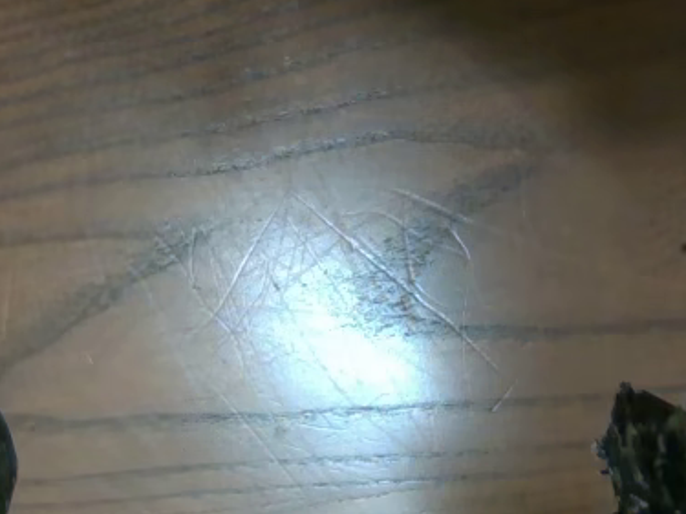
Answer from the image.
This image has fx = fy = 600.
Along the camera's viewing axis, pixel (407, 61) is 0.134 meters out.
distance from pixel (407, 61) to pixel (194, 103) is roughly 0.051 meters
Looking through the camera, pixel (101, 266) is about 0.160 meters away.
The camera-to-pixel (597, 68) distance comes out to 0.133 meters.
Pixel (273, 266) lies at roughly 0.157 meters from the camera.
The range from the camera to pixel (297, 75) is 0.136 meters.
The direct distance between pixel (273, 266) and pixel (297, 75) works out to 0.050 meters.
